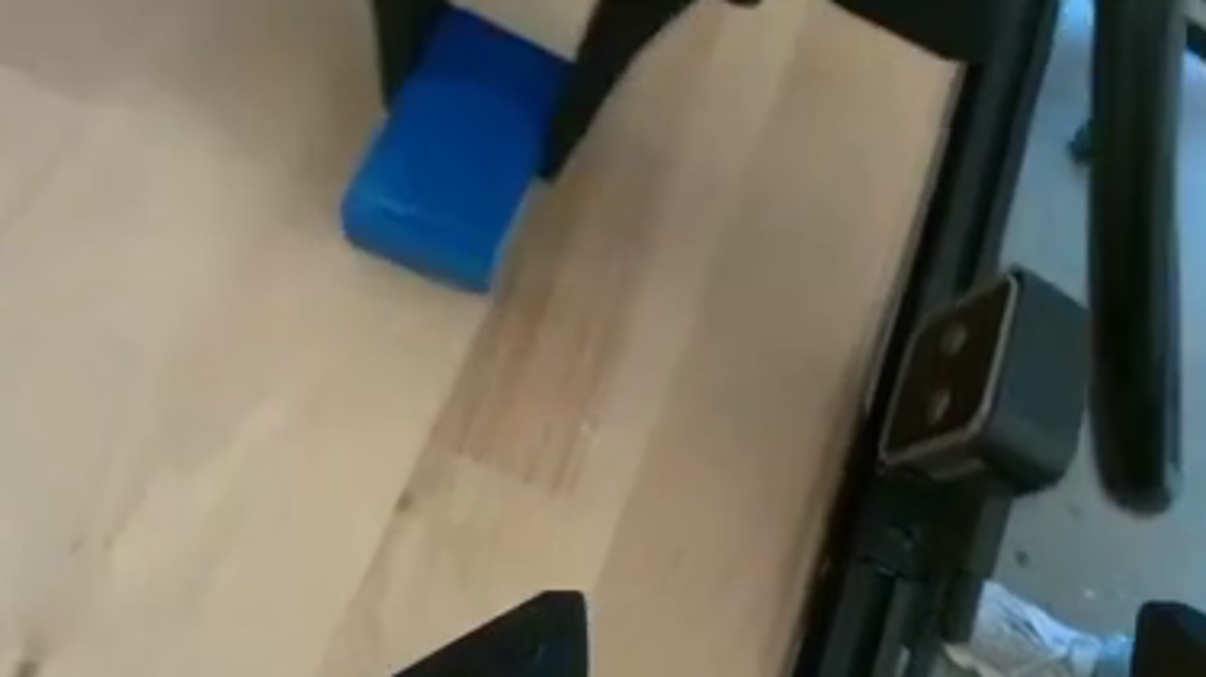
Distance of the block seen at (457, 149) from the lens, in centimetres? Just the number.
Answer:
23.8
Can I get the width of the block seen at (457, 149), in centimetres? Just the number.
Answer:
3.4
